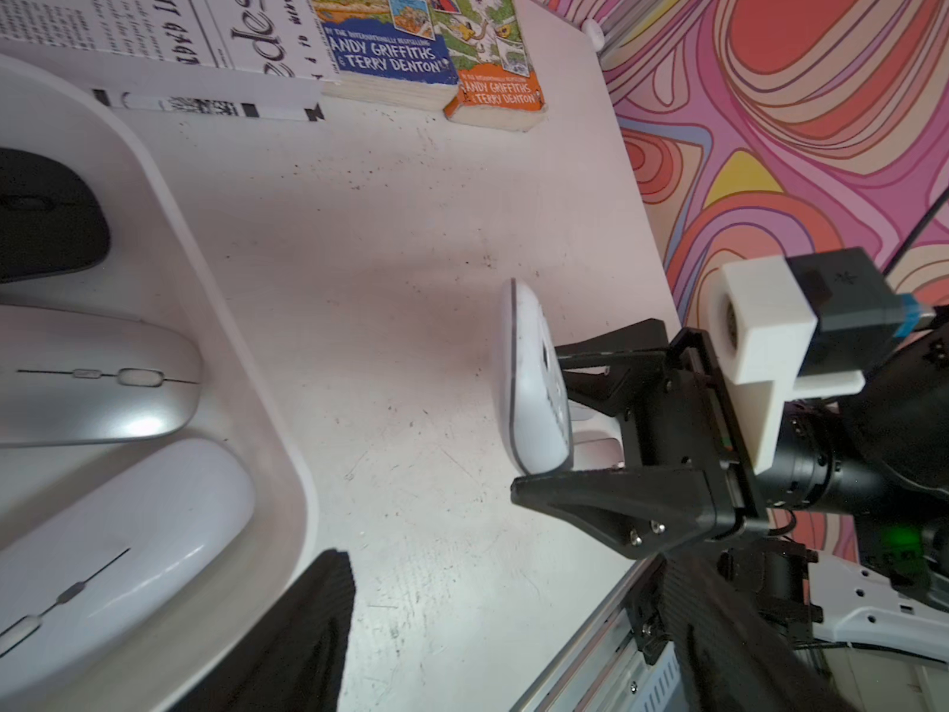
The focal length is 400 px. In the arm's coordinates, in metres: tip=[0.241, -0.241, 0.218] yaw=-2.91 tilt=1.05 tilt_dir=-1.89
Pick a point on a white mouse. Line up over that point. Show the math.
White mouse: at (95, 569)
Spot straight below the gripper: (292, 538)
Offset right in the image ≈ -0.080 m
Offset up in the image ≈ -0.008 m
Image right, in the arm's axes = (cos(yaw), sin(yaw)) = (cos(-2.91), sin(-2.91)) = (-0.973, -0.230)
Image up, in the arm's axes = (-sin(yaw), cos(yaw)) = (0.230, -0.973)
Move = offset right · image right + offset up · image up = -0.080 · (-0.973, -0.230) + (-0.008) · (0.230, -0.973) = (0.076, 0.026) m
New position = tip + move = (0.241, -0.241) + (0.076, 0.026) = (0.317, -0.215) m
Distance to move = √(0.076² + 0.026²) = 0.080 m
Already lined up (within 0.02 m)? 0.080 ≥ 0.02, so no
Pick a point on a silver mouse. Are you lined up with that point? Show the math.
Silver mouse: at (56, 377)
Spot straight below the gripper: (292, 538)
Offset right in the image ≈ -0.111 m
Offset up in the image ≈ 0.065 m
Image right, in the arm's axes = (cos(yaw), sin(yaw)) = (cos(-2.91), sin(-2.91)) = (-0.973, -0.230)
Image up, in the arm's axes = (-sin(yaw), cos(yaw)) = (0.230, -0.973)
Move = offset right · image right + offset up · image up = -0.111 · (-0.973, -0.230) + 0.065 · (0.230, -0.973) = (0.123, -0.038) m
New position = tip + move = (0.241, -0.241) + (0.123, -0.038) = (0.364, -0.279) m
Distance to move = √(0.123² + (-0.038)²) = 0.129 m
Lined up (within 0.02 m)? 0.129 ≥ 0.02, so no
